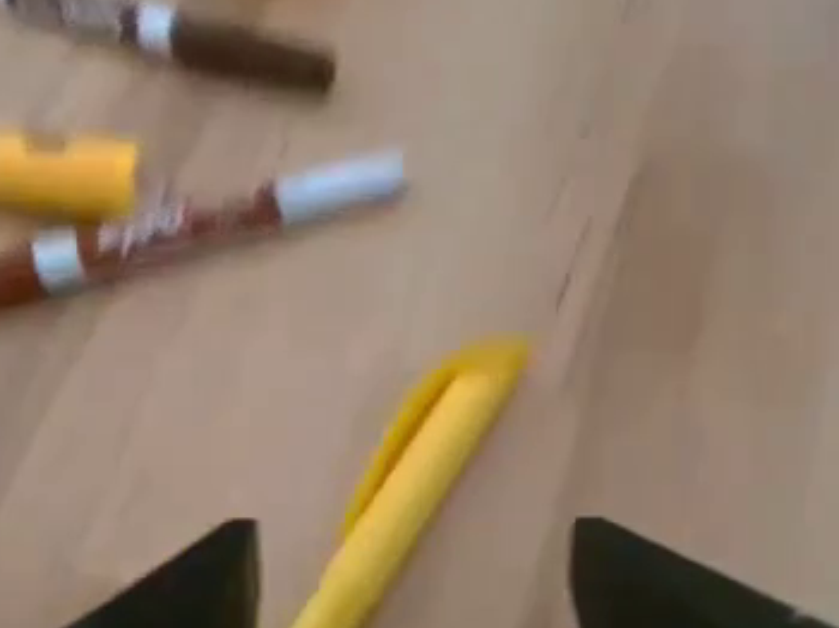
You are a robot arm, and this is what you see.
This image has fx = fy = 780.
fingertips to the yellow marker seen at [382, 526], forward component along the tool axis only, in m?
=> about 0.037 meters
